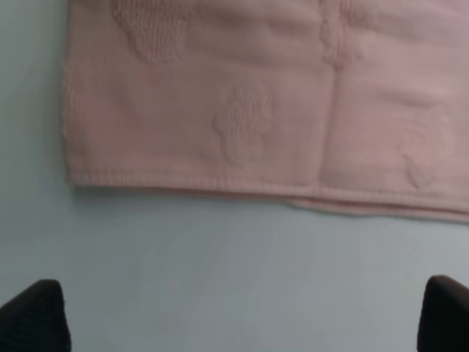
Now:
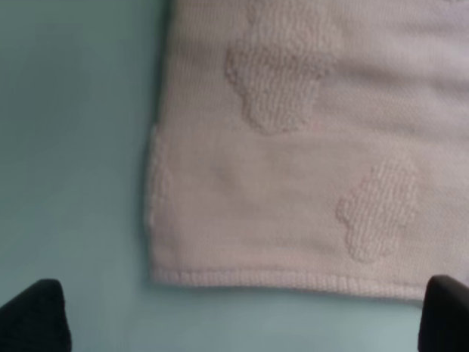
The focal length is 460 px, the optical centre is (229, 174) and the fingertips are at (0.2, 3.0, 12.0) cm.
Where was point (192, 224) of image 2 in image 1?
[97, 135]
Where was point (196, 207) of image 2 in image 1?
[99, 121]
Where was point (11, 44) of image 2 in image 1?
out of view
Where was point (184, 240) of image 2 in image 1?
[91, 147]
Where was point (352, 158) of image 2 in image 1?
[219, 82]
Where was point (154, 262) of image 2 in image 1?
[68, 166]
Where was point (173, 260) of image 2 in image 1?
[83, 163]
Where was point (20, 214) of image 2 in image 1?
out of view
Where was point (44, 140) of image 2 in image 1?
out of view
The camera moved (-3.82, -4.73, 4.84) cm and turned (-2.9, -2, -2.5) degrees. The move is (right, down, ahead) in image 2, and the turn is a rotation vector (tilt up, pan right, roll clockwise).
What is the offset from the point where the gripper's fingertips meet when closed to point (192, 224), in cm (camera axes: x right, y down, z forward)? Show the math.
In image 1: (97, 135)
Lens distortion: small
With the camera's turn undone = (97, 135) rotated by (2.9, 2, 2.5) degrees = (116, 107)
Disparity in y = 107 − 224 = -117 px
Pixels from centre = 107 − 174 = -67 px
Depth = (focal length × move down − pixels from centre × move ahead) ÷ disparity = (460 × (-4.73) − (-67) × 4.84) ÷ (-117) = (-2175.8 − (-324.28)) ÷ (-117) = -1851.52 ÷ (-117) = 15.8 cm
Right of the camera = (x − centre x) × depth ÷ focal length = (192 − 229) × 15.8 ÷ 460 = -1.3 cm
Down from the camera = (y − centre y) × depth ÷ focal length = (224 − 174) × 15.8 ÷ 460 = 1.7 cm
Offset = (right, down, depth) − fingertips = (-1.3, 1.7, 15.8) − (0.2, 3.0, 12.0) = (-1.5, -1.3, 3.8) cm
Would the fingertips close on that exact spot? no
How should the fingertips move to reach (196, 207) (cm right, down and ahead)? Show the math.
In image 1: (99, 121)
Lens distortion: small
With the camera's turn undone = (99, 121) rotated by (2.9, 2, 2.5) degrees = (118, 93)
Disparity in y = 93 − 207 = -114 px
Pixels from centre = 93 − 174 = -81 px
Depth = (focal length × move down − pixels from centre × move ahead) ÷ disparity = (460 × (-4.73) − (-81) × 4.84) ÷ (-114) = (-2175.8 − (-392.04)) ÷ (-114) = -1783.76 ÷ (-114) = 15.6 cm
Right of the camera = (x − centre x) × depth ÷ focal length = (196 − 229) × 15.6 ÷ 460 = -1.1 cm
Down from the camera = (y − centre y) × depth ÷ focal length = (207 − 174) × 15.6 ÷ 460 = 1.1 cm
Offset = (right, down, depth) − fingertips = (-1.1, 1.1, 15.6) − (0.2, 3.0, 12.0) = (-1.3, -1.9, 3.6) cm
Would the fingertips close on that exact spot? no
